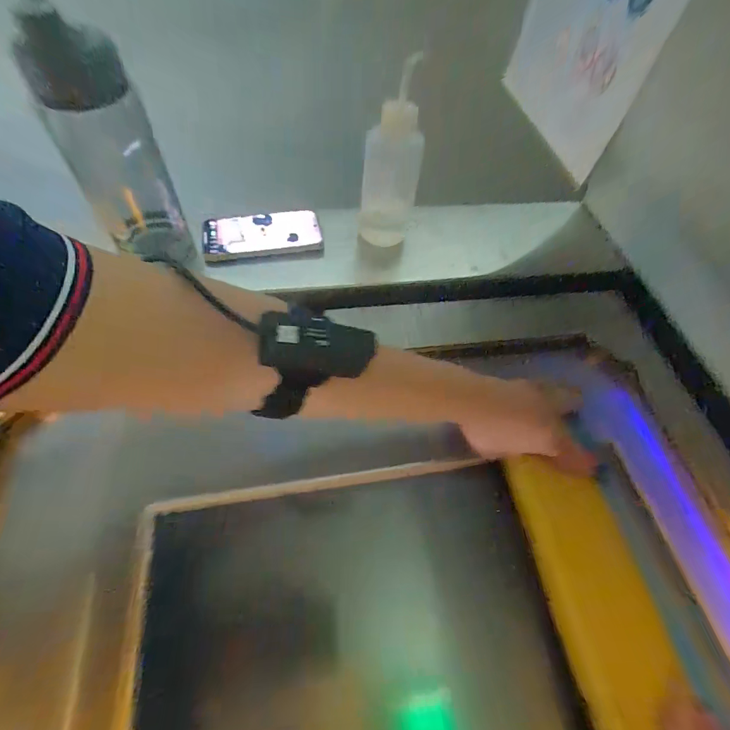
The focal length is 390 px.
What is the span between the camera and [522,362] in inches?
20.69

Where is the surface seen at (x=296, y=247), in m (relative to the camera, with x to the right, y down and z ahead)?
(-0.094, -0.163, 0.536)

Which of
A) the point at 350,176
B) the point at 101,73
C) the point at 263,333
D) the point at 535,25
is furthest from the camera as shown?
the point at 350,176

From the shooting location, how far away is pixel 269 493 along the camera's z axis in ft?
1.323

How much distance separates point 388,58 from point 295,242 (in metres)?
0.236

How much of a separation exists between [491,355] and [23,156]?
0.563 m

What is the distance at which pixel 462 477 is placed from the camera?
0.440 m

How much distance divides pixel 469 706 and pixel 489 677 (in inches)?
1.45

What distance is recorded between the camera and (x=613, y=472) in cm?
43.6

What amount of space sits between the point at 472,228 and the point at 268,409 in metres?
0.449

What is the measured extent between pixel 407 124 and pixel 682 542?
70.7 cm

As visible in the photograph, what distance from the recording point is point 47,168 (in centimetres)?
39.5

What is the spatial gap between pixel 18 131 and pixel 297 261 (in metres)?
0.301

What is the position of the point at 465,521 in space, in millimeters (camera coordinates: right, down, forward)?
(115, 179, 443)

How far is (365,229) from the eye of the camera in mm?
567

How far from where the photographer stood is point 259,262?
21.25 inches

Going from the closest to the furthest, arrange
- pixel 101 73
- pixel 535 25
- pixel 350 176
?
pixel 101 73, pixel 535 25, pixel 350 176

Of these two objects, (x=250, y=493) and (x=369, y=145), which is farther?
(x=369, y=145)

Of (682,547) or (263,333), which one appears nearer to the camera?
(263,333)

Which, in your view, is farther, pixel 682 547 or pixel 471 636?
pixel 682 547

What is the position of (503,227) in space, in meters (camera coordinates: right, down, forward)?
(0.212, -0.211, 0.594)

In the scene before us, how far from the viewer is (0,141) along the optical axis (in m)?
0.372

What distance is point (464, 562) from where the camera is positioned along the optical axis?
1.467 feet
